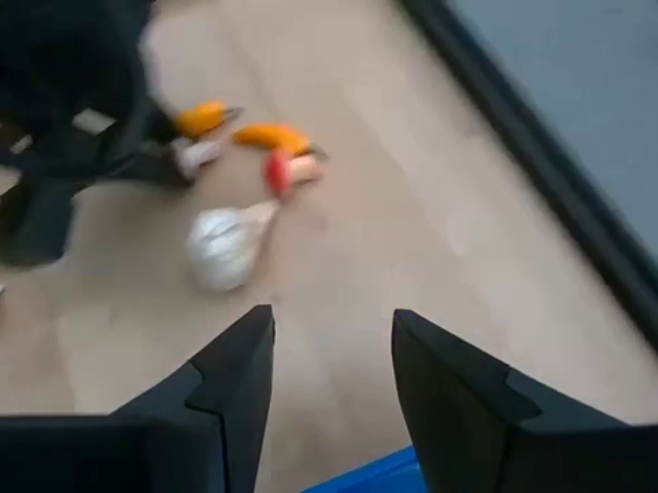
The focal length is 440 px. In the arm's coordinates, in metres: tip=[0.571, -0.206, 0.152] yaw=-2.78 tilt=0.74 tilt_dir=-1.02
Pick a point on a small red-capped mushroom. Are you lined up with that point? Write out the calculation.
Small red-capped mushroom: at (291, 170)
Spot straight below the gripper: (359, 374)
Offset right in the picture ≈ -0.035 m
Offset up in the picture ≈ 0.115 m
Picture right, in the arm's axes = (cos(yaw), sin(yaw)) = (cos(-2.78), sin(-2.78)) = (-0.935, -0.354)
Picture up, in the arm's axes = (-sin(yaw), cos(yaw)) = (0.354, -0.935)
Move = offset right * picture right + offset up * picture up = -0.035 * (-0.935, -0.354) + 0.115 * (0.354, -0.935) = (0.073, -0.095) m
Target = tip + move = (0.571, -0.206) + (0.073, -0.095) = (0.644, -0.301) m
Distance to move = sqrt(0.073^2 + (-0.095)^2) = 0.120 m
Lined up (within 0.02 m)? 0.120 >= 0.02, so no
